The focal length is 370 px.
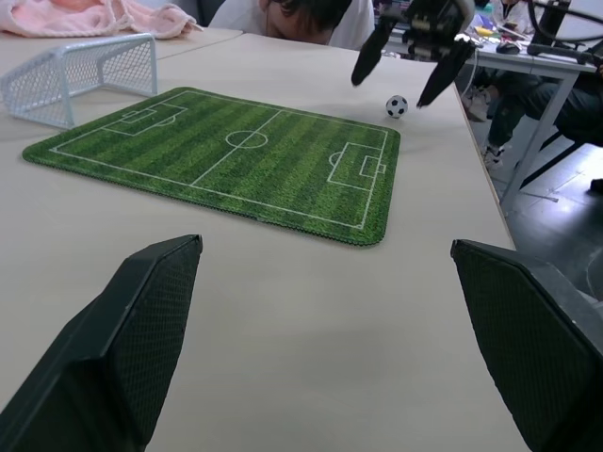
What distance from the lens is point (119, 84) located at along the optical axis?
35.2 cm

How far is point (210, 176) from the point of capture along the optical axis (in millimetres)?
231

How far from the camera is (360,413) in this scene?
0.115 m

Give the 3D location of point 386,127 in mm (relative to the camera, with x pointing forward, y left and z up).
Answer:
(348, -81, 94)

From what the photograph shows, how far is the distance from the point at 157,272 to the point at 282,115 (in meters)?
0.293

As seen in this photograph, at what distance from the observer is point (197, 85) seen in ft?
1.298

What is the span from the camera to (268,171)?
24.5 cm

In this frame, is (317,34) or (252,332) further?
(317,34)

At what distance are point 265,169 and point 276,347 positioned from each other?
144mm

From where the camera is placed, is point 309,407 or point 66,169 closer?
point 309,407

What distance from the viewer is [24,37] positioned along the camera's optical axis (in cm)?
49.3

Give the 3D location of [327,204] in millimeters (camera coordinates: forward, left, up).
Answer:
(218, -16, 13)

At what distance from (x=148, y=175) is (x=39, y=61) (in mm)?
115

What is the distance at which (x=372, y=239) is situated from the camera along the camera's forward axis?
0.193 meters

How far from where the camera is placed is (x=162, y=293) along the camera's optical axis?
75 mm

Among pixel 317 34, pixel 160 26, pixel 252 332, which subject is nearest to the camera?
pixel 252 332

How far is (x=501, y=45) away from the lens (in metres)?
1.315

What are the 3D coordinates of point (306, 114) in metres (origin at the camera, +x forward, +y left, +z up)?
(0.353, -0.006, 0.107)

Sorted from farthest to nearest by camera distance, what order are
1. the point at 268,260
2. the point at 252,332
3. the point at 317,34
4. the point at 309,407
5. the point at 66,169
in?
the point at 317,34 → the point at 66,169 → the point at 268,260 → the point at 252,332 → the point at 309,407

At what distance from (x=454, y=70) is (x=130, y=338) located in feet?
1.207

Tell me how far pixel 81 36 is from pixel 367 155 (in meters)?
0.509

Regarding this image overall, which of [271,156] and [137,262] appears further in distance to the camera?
[271,156]

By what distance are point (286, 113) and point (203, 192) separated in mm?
167
